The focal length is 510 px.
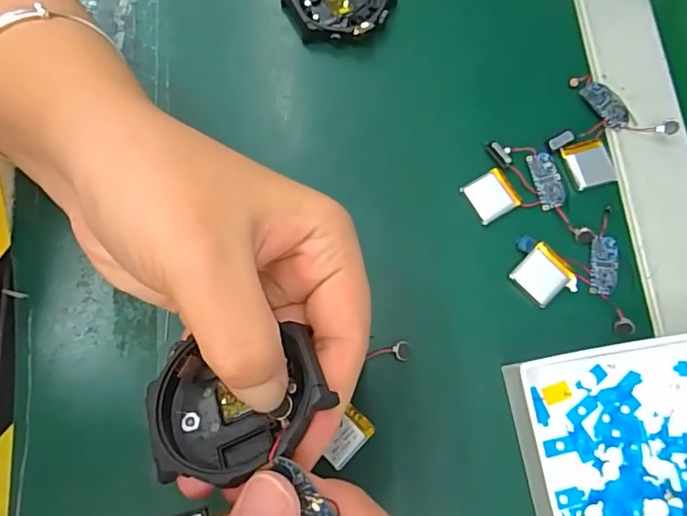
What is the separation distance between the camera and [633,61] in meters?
0.266

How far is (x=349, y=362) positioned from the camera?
0.156 metres

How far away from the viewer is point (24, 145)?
0.575 feet

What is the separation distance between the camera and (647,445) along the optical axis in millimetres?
217

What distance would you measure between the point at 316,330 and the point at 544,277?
0.409 feet

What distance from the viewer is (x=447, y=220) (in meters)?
0.248

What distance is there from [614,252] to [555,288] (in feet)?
0.119

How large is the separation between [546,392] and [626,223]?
0.091 meters

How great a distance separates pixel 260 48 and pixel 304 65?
24mm

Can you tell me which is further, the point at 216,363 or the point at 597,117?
the point at 597,117

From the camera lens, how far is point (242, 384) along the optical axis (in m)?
0.135

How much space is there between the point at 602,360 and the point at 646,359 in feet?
0.063

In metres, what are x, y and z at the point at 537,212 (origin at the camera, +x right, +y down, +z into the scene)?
(0.093, -0.022, 0.246)

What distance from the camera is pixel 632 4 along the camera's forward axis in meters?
0.275

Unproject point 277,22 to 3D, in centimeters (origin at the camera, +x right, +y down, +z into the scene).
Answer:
(-3.5, -12.3, 26.8)

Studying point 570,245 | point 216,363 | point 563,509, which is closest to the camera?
point 216,363

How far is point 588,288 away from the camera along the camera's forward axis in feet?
0.780

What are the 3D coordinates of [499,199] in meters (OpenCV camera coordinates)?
(0.074, -0.028, 0.244)

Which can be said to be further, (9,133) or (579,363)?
(579,363)

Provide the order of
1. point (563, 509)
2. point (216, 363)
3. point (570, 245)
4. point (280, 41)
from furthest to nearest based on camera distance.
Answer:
point (280, 41)
point (570, 245)
point (563, 509)
point (216, 363)

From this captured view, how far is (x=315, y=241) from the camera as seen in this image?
6.27 inches

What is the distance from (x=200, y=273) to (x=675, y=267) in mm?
224

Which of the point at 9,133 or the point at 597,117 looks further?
the point at 597,117
